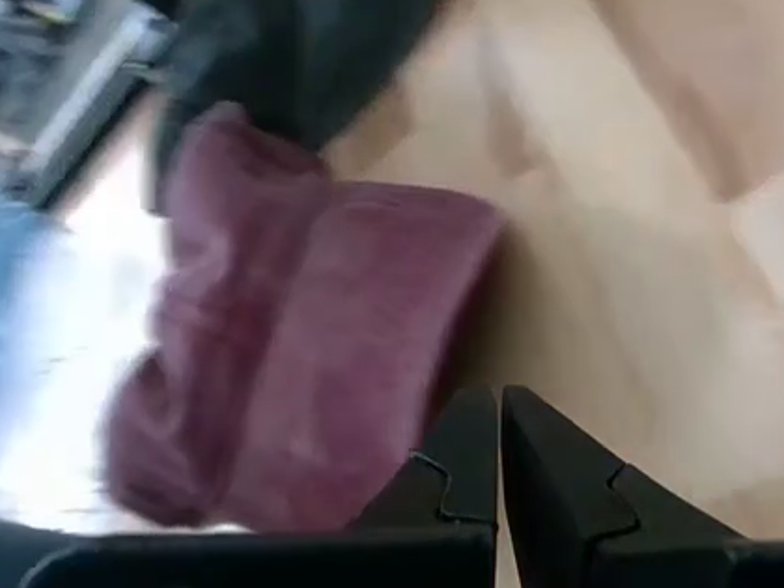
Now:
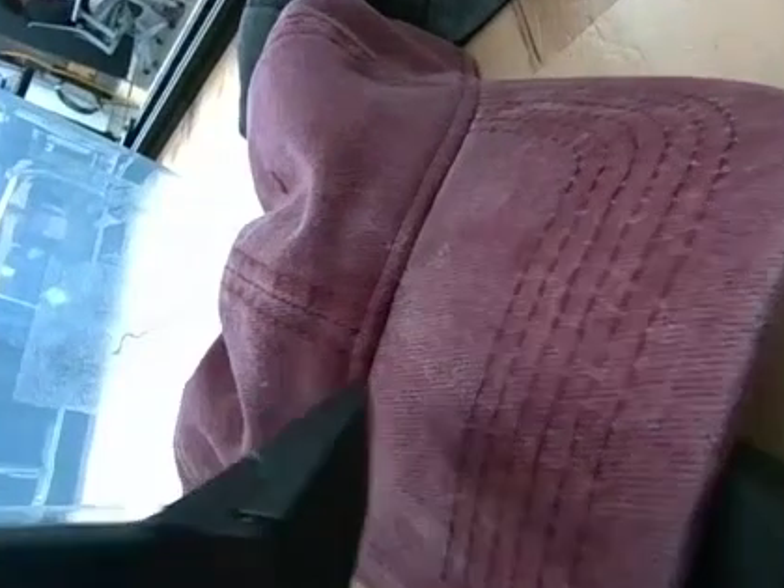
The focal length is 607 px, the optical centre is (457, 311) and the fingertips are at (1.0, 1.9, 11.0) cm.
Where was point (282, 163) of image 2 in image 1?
[199, 235]
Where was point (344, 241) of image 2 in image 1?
[246, 285]
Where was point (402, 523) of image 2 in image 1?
[282, 449]
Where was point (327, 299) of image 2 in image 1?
[235, 319]
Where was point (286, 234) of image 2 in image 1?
[206, 280]
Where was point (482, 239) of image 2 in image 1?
[330, 282]
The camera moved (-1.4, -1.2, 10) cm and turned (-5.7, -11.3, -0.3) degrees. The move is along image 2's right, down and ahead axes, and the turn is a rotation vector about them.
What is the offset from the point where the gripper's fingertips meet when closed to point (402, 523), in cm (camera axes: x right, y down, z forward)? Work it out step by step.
In image 1: (282, 449)
Lens distortion: small
Without the rotation = (282, 449) rotated by (5.7, 11.3, 0.3) degrees = (408, 382)
Parallax in y = 382 - 523 = -141 px
Pixels from centre = 382 - 311 = 71 px
Depth = (focal length * move down - pixels from centre * move ahead) / parallax = (607 * (-1.2) - 71 * 10) / (-141) = (-728.4 - 710) / (-141) = -1438.4 / (-141) = 10.2 cm
Right of the camera = (x - centre x) * depth / focal length = (402 - 457) * 10.2 / 607 = -0.9 cm
Down from the camera = (y - centre y) * depth / focal length = (523 - 311) * 10.2 / 607 = 3.6 cm
From the fingertips = (right, down, depth) - fingertips = (-0.9, 3.6, 10.2) - (1.0, 1.9, 11.0) = (-1.9, 1.7, -0.8) cm
Would closing now pinch that exact spot? maybe
